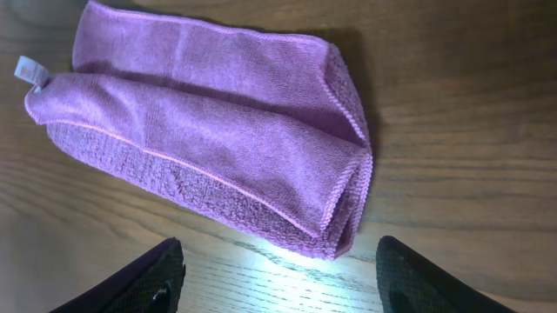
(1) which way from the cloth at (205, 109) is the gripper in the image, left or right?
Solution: right
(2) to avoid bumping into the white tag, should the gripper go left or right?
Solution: right
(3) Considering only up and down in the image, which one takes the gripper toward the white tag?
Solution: up
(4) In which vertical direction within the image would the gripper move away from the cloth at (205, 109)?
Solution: down
